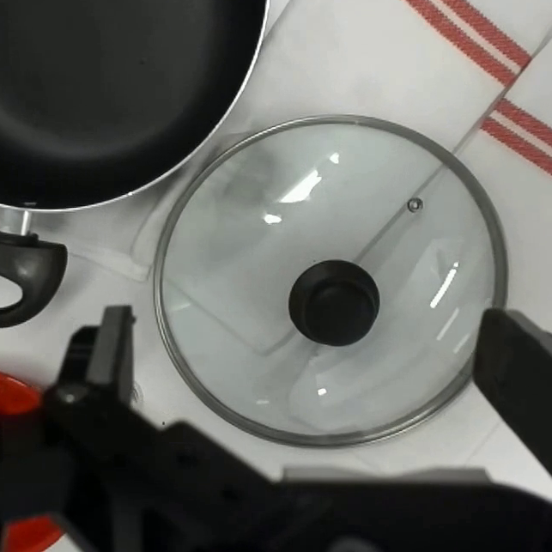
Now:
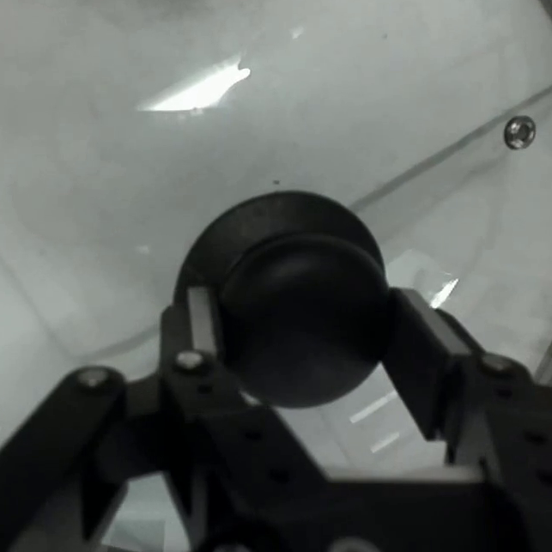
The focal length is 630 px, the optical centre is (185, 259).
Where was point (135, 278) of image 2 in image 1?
[276, 312]
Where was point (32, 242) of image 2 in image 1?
[229, 310]
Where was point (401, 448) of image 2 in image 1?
[431, 355]
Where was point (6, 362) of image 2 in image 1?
[234, 362]
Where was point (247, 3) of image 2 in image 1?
[283, 192]
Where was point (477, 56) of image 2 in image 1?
[390, 175]
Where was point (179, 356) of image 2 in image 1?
on the gripper
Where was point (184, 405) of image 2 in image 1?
on the gripper
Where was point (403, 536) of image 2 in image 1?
on the gripper
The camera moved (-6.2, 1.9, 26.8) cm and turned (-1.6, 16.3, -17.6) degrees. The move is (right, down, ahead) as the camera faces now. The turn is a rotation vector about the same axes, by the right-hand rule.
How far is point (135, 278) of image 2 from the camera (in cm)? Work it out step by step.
In image 1: (276, 312)
Lens distortion: small
With the camera's turn undone = (276, 312) rotated by (1.6, -16.3, 17.6) degrees = (81, 292)
Shift in x = 81 - 135 = -54 px
Pixels from centre = 81 - 185 = -104 px
Depth = (focal length * move right - pixels from centre * move ahead) / shift = (630 * (-6.2) - (-104) * 26.8) / (-54) = (-3906 - (-2787.2)) / (-54) = -1118.8 / (-54) = 20.7 cm
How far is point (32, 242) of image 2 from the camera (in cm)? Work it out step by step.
In image 1: (229, 310)
Lens distortion: small
With the camera's turn undone = (229, 310) rotated by (1.6, -16.3, 17.6) degrees = (35, 277)
Shift in y = 277 - 242 = 35 px
Pixels from centre = 277 - 259 = 18 px
Depth = (focal length * move down - pixels from centre * move ahead) / shift = (630 * 1.9 - 18 * 26.8) / 35 = (1197 - 482.4) / 35 = 714.6 / 35 = 20.4 cm
